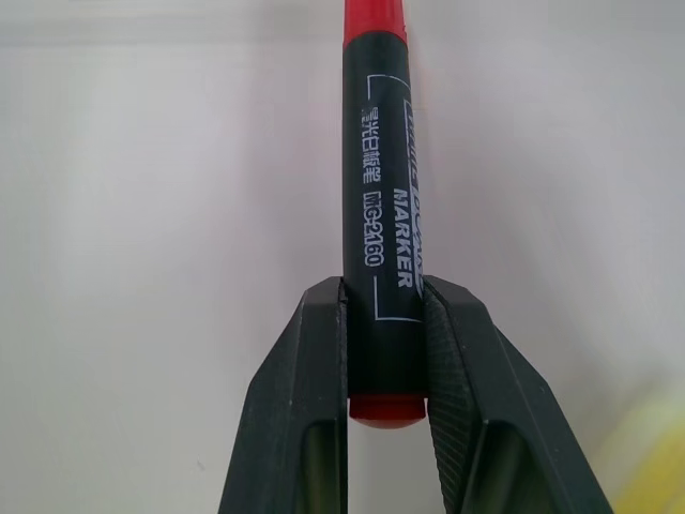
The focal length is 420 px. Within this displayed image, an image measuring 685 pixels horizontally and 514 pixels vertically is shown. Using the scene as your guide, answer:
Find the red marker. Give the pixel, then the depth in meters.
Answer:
(383, 203), 0.092 meters

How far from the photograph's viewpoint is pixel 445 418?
70 mm

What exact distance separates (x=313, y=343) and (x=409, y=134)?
0.06 m

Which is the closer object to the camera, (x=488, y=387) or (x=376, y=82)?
(x=488, y=387)

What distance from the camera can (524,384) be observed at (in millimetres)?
63

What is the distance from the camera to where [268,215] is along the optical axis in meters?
0.13

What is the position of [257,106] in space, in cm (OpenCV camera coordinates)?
(-2.8, -5.2, 14.8)

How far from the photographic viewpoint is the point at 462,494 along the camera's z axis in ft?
0.21

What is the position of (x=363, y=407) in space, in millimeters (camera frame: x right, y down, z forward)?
(5, 29, 81)

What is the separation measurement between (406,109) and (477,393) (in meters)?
0.07

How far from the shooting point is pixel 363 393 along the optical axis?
81mm

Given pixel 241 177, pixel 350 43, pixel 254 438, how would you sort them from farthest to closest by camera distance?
pixel 241 177 → pixel 350 43 → pixel 254 438

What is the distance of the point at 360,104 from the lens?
101 millimetres

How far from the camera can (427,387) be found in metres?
0.08

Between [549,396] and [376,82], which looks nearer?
[549,396]

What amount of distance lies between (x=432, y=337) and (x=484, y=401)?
0.02 metres

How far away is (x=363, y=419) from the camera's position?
0.268ft

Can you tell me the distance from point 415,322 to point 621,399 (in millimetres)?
80
